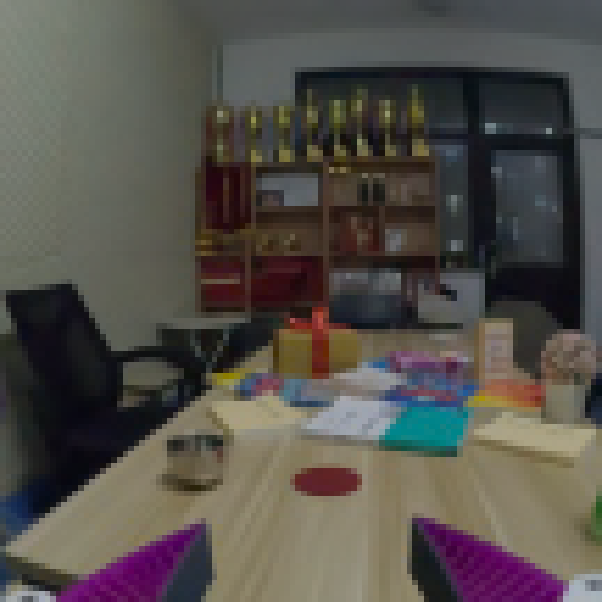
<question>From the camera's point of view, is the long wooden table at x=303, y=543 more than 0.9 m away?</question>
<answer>no</answer>
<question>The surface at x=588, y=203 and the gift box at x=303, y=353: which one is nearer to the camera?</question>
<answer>the gift box at x=303, y=353</answer>
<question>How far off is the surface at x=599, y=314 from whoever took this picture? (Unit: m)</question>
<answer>approximately 3.54 m</answer>
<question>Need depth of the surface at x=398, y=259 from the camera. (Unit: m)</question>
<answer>approximately 3.64 m</answer>
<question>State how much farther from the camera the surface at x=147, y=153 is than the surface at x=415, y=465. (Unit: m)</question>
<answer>approximately 2.19 m</answer>
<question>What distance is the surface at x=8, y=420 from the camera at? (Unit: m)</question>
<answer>approximately 1.72 m</answer>
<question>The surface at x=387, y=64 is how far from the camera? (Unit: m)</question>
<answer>approximately 3.62 m</answer>
